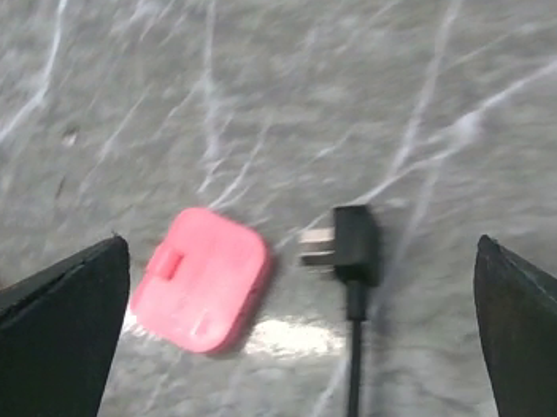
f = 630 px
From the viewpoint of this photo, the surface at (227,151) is 0.353 m away.
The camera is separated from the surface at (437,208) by 0.311 m.
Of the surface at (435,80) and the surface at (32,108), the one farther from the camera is the surface at (32,108).
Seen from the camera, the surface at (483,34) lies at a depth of 0.335 m.
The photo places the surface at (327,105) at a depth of 0.346 m.
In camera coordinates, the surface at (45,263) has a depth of 0.361 m.
